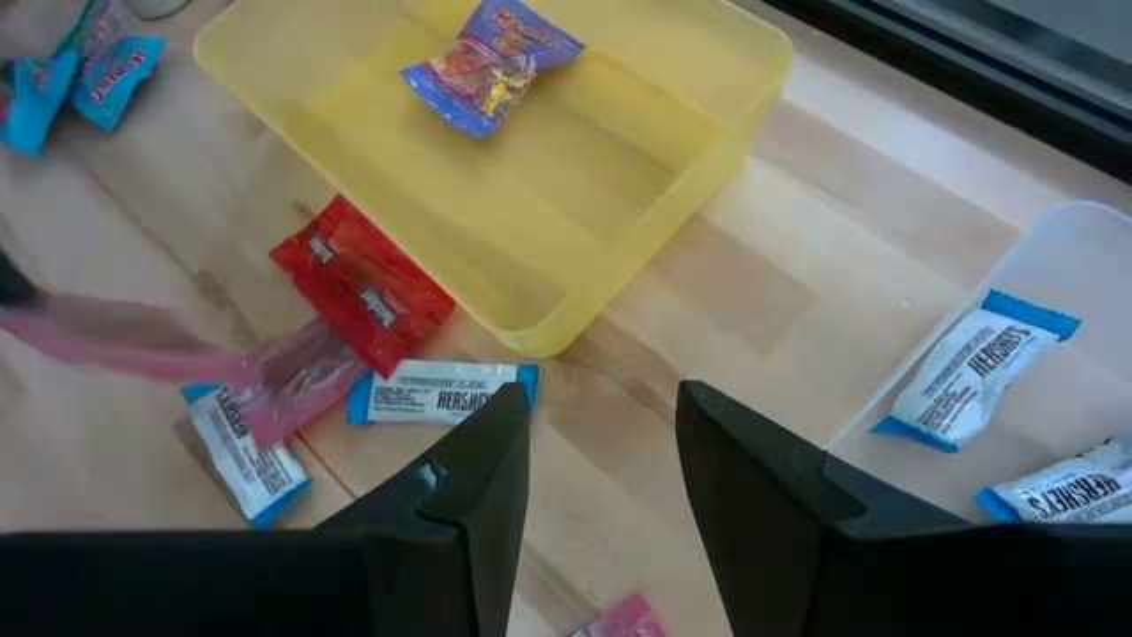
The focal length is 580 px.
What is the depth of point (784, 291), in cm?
28.0
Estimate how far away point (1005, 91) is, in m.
0.288
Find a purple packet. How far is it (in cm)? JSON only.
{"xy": [469, 82], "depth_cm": 32.9}
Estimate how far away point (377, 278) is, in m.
0.294
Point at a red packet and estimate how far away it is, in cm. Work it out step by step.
Pixel: (382, 306)
Endpoints: (325, 319), (397, 248)
Span in pixels = √((397 − 325)² + (319 − 248)²) = 101 px
True span ≈ 5.1 cm
Distance from the camera = focal length × true span ÷ span in pixels = 580 × 5.1 ÷ 101 = 29.3 cm
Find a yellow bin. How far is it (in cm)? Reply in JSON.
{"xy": [533, 213], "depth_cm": 31.1}
